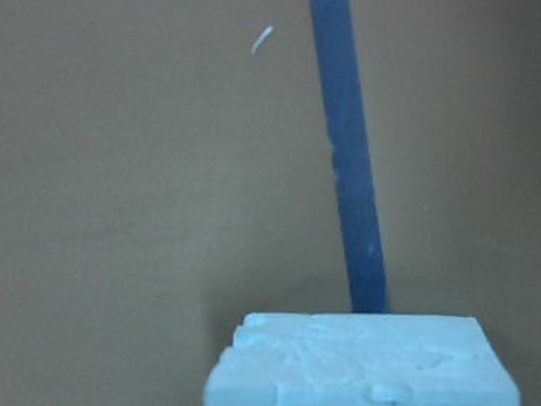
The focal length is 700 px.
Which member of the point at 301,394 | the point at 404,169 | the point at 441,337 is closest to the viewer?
the point at 301,394

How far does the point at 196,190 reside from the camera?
0.19 m

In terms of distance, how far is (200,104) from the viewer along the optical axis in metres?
0.18

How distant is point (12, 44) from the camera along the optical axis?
188mm

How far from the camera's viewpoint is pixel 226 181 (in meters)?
0.18

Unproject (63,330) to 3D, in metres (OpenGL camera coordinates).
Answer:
(-0.056, -0.035, -0.194)

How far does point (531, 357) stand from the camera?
7.04 inches

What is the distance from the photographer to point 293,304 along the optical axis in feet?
0.61

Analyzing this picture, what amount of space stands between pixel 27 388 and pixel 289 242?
0.274 feet

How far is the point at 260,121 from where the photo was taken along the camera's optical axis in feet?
0.60

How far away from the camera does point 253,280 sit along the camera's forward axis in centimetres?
18.6

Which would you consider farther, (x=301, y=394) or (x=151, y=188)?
(x=151, y=188)

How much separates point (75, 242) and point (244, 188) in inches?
1.86

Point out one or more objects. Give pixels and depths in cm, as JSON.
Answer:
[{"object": "blue tape lines", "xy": [340, 127], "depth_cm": 18.0}]

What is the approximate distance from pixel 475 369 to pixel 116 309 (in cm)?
10.0

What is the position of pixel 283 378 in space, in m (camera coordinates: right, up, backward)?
(0.002, -0.033, -0.132)

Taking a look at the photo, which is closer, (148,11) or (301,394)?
(301,394)

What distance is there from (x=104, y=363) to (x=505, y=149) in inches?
4.78
